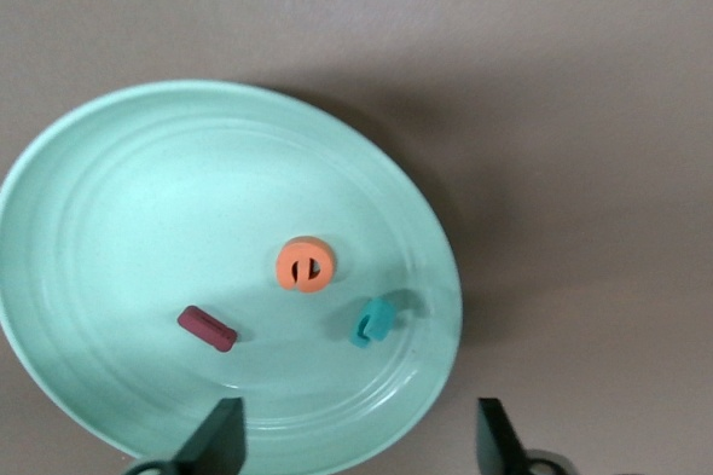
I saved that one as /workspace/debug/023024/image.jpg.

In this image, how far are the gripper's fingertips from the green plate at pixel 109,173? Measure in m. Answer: 0.141
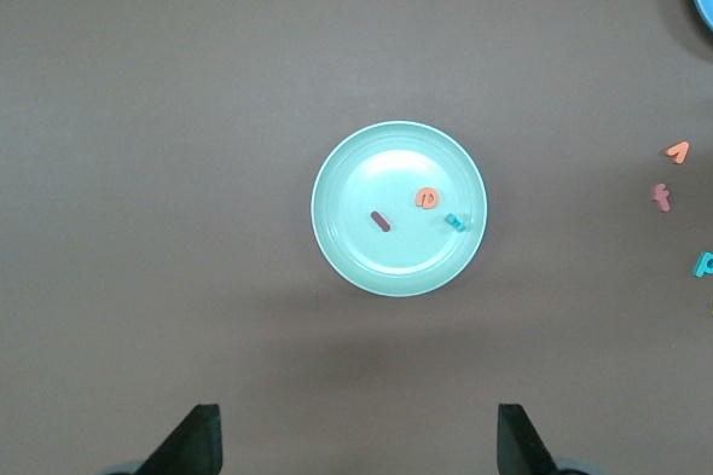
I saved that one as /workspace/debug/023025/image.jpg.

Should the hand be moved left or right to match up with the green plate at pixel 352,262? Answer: left
